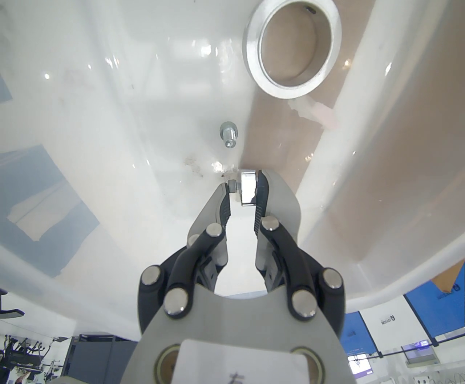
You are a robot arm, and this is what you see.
Is the bolt seen at (228, 130)'s width under 30 millimeters? Write 1 for yes and 0 for no. 1
How long is the bolt seen at (228, 130) in reality, in millimeters? No need to be exact. Reply in plain English. Probably 19 millimeters.
